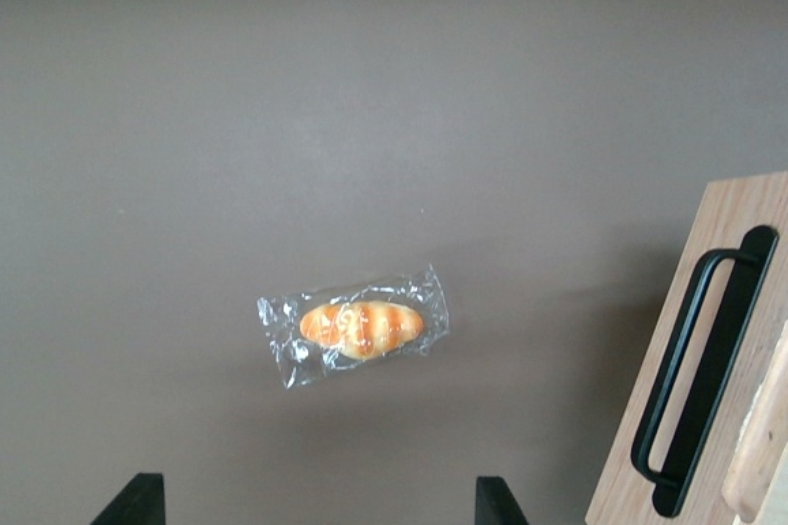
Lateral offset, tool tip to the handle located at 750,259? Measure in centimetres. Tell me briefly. Should be 26.4 centimetres right.
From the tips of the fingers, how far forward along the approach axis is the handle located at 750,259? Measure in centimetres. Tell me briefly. Looks like 17.8 centimetres.
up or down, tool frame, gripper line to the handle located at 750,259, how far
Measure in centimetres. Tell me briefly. I'd say 4.1 centimetres up.
